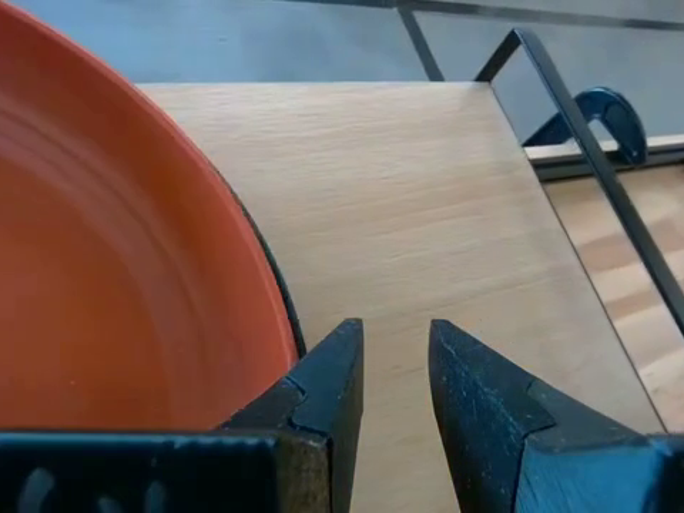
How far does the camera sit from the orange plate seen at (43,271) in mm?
~134 millimetres
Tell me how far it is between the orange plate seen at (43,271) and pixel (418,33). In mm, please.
~1999 millimetres
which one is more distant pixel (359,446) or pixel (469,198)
pixel (469,198)
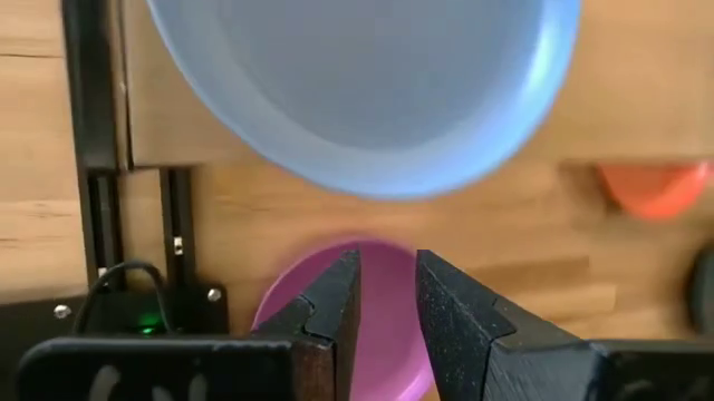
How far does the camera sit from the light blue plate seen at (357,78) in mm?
~190 millimetres
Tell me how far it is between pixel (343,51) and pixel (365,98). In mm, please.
~27 millimetres
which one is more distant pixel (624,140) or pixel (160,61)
pixel (624,140)
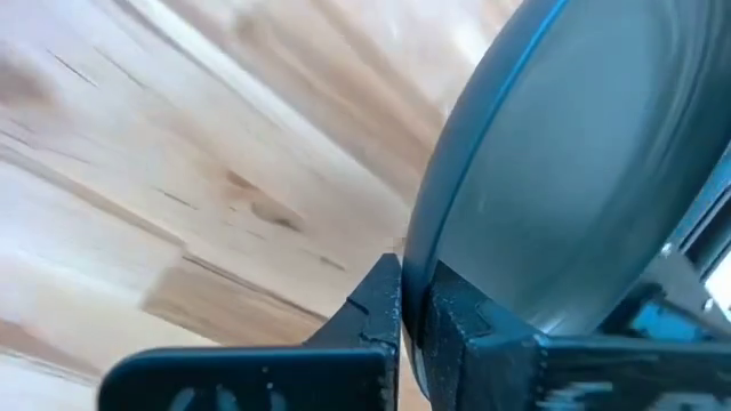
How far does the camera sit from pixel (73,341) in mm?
~187 millimetres
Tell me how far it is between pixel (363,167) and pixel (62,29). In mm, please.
~148 millimetres
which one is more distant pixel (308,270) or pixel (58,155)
pixel (308,270)
